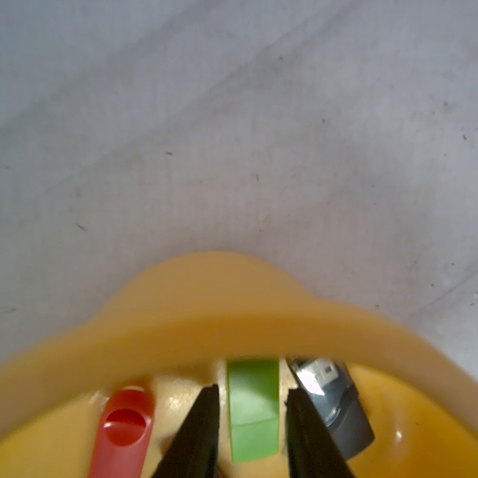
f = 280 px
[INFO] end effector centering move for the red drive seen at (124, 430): 0.045 m to the left and 0.007 m down
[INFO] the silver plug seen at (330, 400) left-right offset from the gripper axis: 0.027 m to the right
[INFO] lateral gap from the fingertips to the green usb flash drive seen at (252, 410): 0.002 m to the left
